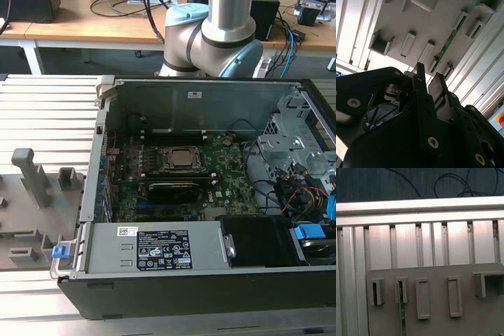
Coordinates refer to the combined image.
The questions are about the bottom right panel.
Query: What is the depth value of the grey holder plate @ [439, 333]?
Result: about 32.4 centimetres
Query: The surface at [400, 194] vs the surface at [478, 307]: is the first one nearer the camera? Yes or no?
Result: no
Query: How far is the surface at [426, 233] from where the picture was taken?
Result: about 35.1 centimetres
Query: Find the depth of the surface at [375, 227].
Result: about 35.3 centimetres
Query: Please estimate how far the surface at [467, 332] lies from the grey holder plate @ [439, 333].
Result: about 4.3 centimetres
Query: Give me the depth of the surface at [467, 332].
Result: about 32.3 centimetres
